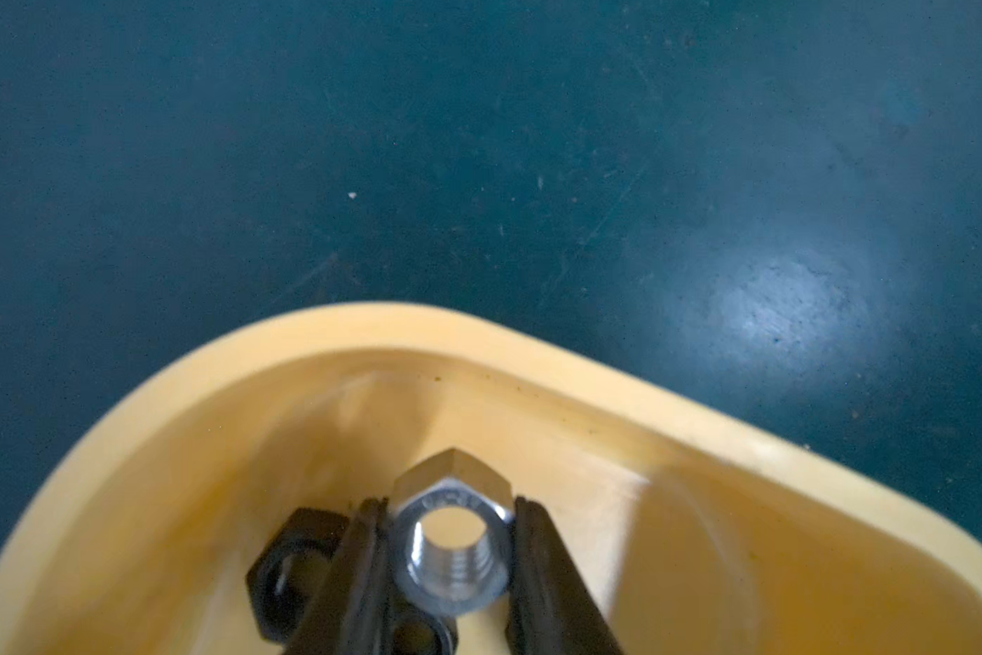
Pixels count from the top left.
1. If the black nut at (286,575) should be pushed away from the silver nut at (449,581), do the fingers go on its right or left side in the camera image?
Right
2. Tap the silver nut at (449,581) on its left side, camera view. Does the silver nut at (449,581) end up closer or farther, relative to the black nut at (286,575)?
Farther
